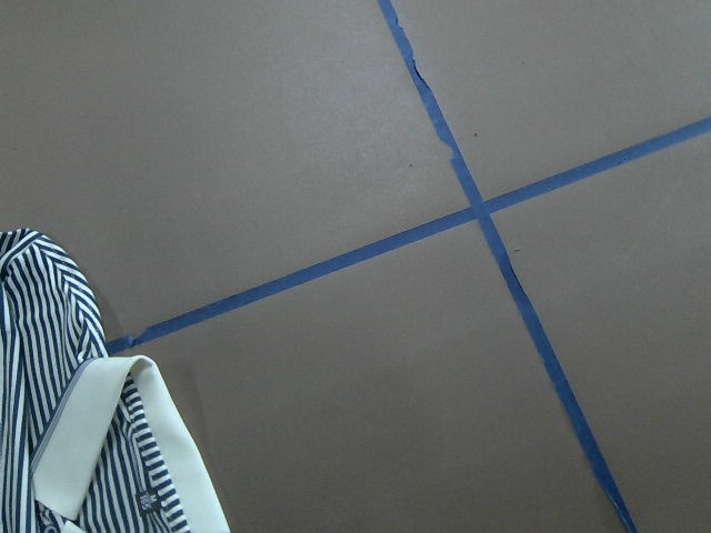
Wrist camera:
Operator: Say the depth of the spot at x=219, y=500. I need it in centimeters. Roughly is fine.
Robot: It's roughly 33 centimeters from the lens.
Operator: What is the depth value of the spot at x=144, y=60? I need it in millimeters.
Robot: Estimated at 427 millimeters.
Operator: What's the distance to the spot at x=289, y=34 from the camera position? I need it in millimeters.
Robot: The spot at x=289, y=34 sits about 425 millimeters away.
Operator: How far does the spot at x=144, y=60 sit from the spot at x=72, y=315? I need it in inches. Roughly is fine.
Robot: Estimated: 9 inches.
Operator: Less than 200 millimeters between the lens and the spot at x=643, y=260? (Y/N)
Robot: N
